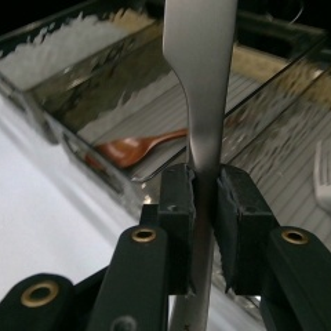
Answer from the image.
which nearer the spot at <247, 121> or the spot at <127, 106> ... spot at <247, 121>
the spot at <11, 90> depth (mm) ... 325
the spot at <287, 215> depth from viewpoint (mm) ... 252
depth reading for the spot at <281, 55> (mm) ... 356
est. distance the spot at <247, 121> to the spot at <287, 215> (mm) ... 88
camera-to-spot at <137, 149> distance (mm) ... 308
